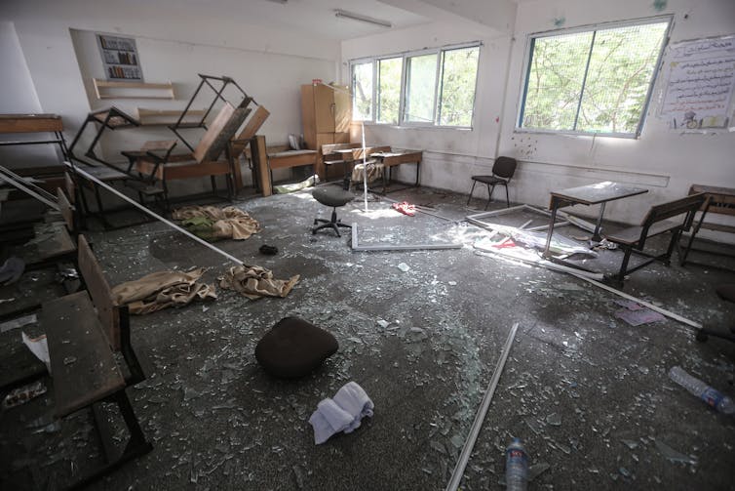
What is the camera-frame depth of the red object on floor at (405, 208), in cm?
537.9
